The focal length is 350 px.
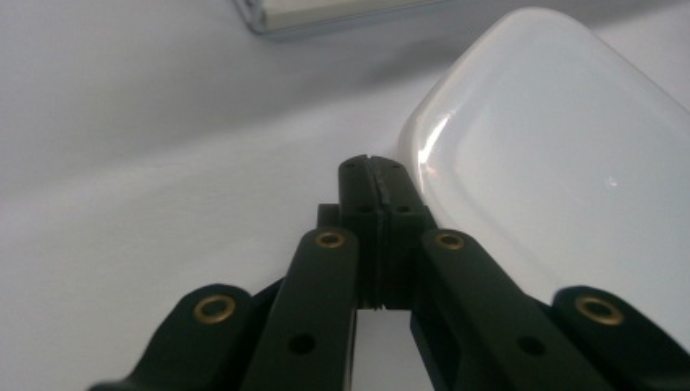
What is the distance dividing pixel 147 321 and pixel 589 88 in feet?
0.881

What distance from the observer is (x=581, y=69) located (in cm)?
22.4

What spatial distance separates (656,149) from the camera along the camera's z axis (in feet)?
0.730

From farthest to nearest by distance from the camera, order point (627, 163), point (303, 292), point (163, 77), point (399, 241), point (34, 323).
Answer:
1. point (627, 163)
2. point (163, 77)
3. point (34, 323)
4. point (399, 241)
5. point (303, 292)

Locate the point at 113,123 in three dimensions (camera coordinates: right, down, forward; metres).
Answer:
(-0.093, -0.029, 0.140)

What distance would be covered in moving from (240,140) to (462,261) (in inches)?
4.38

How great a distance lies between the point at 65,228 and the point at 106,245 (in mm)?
15

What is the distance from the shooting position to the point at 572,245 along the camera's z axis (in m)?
0.177

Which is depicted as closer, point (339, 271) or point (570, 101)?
point (339, 271)

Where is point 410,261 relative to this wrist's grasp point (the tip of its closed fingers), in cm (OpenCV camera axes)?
(1.1, 2.0, -2.3)

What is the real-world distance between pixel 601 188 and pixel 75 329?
0.823 ft

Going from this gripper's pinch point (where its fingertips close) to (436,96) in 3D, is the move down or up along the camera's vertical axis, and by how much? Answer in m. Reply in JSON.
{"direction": "up", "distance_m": 0.045}

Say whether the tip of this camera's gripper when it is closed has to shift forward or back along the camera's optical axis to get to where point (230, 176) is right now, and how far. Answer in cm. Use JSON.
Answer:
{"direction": "forward", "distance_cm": 3.7}

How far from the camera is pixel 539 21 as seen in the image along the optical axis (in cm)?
21.6

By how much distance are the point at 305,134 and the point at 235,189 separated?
40 mm

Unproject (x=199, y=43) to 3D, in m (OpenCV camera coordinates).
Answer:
(-0.067, -0.071, 0.162)

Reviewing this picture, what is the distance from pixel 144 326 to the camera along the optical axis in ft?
0.391

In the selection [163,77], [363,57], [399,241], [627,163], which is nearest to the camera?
[399,241]

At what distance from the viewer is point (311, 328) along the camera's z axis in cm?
5.5

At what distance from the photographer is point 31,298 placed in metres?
0.114

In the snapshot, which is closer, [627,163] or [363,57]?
[363,57]

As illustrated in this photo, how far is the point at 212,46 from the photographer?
0.537 feet

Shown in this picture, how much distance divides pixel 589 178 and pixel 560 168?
0.020 m

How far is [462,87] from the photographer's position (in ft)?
0.612

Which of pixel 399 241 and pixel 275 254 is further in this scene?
pixel 275 254

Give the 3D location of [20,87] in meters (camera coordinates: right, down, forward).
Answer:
(-0.126, -0.042, 0.136)

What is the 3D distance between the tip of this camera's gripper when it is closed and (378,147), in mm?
64
